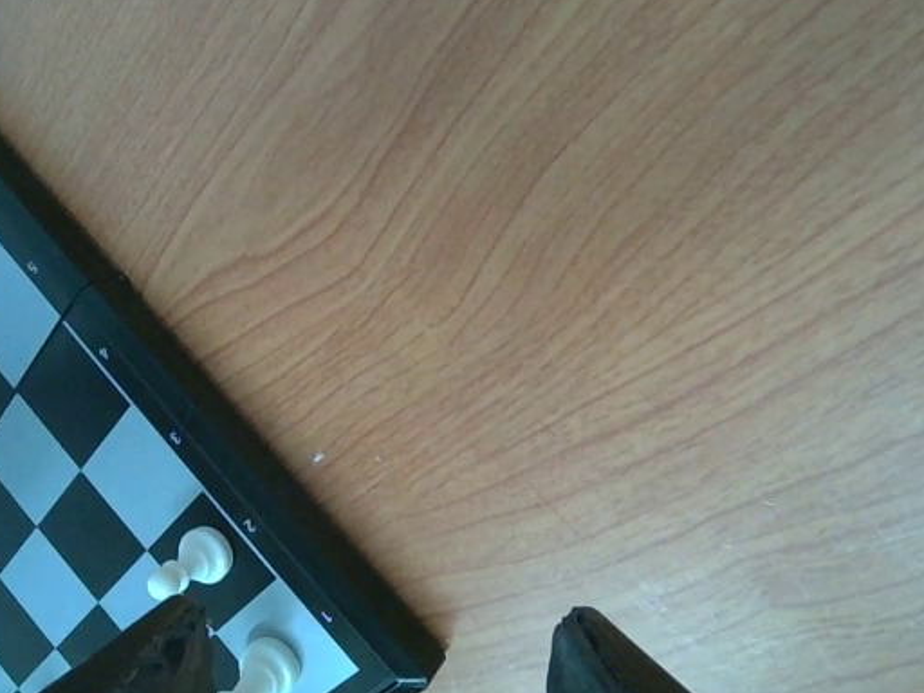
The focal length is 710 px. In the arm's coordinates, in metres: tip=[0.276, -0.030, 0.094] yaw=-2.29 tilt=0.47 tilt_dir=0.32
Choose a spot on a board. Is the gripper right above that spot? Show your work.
Board: pixel (15, 443)
Going straight down, the gripper lands at: (531, 442)
Gap right in the image ≈ -0.157 m
Gap up in the image ≈ -0.014 m
Image right, in the arm's axes = (cos(yaw), sin(yaw)) = (cos(-2.29), sin(-2.29)) = (-0.659, -0.752)
Image up, in the arm's axes = (-sin(yaw), cos(yaw)) = (0.752, -0.659)
Move = gap right × image right + gap up × image up = -0.157 × (-0.659, -0.752) + (-0.014) × (0.752, -0.659) = (0.093, 0.127) m
New position = tip + move = (0.276, -0.030) + (0.093, 0.127) = (0.369, 0.097) m
Length of the move = √(0.093² + 0.127²) = 0.157 m
Lined up (within 0.02 m)? 0.157 ≥ 0.02, so no
